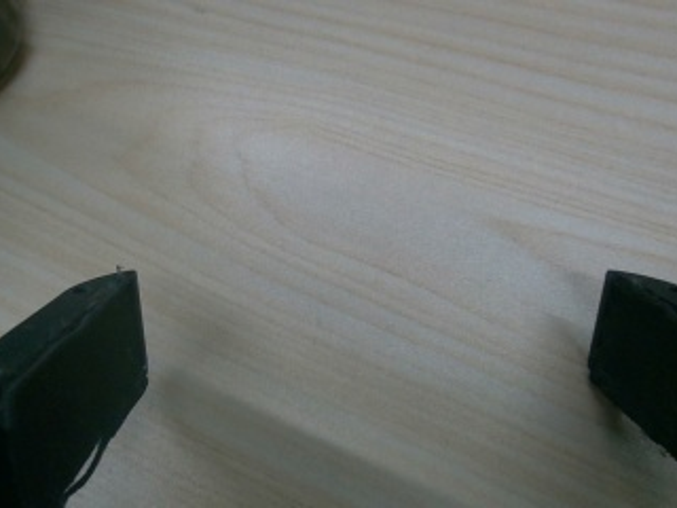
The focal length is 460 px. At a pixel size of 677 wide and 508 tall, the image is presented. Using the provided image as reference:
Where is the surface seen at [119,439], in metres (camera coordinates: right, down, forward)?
(-0.047, 0.039, 0.096)

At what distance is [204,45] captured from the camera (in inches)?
5.54

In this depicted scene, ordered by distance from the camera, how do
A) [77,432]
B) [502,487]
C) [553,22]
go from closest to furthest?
[77,432], [502,487], [553,22]

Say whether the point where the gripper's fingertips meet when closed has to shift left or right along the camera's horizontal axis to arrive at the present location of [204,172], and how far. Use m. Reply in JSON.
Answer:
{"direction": "left", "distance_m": 0.041}

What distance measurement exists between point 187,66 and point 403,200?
0.258 ft

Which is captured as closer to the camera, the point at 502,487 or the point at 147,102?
the point at 502,487

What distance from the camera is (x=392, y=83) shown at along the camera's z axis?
0.13 m

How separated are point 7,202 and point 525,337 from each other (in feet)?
0.45

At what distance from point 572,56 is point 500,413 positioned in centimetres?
10.2

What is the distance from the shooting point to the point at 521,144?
0.12 m

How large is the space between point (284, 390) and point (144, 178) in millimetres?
68

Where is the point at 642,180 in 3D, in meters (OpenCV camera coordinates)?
(0.075, -0.018, 0.115)

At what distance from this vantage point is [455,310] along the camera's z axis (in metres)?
0.10

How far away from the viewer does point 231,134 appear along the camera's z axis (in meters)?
0.13

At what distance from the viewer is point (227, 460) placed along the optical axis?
9.4cm

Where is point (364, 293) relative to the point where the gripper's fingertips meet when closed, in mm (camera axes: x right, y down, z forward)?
(1, 3, -6)

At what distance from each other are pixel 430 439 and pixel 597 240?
0.199 feet

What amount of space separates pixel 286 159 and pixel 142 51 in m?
0.06

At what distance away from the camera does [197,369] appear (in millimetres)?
101

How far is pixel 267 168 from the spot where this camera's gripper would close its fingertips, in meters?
0.04

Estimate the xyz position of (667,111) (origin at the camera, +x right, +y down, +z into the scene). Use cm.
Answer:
(8.7, -3.8, 12.3)

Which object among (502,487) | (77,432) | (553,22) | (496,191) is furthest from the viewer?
(553,22)

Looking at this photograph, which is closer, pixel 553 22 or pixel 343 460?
pixel 343 460

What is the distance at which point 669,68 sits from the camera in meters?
0.13

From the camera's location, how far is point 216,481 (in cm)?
9.2

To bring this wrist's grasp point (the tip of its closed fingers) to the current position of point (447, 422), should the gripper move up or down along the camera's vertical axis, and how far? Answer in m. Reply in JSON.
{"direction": "down", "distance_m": 0.028}

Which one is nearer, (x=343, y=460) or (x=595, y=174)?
(x=343, y=460)
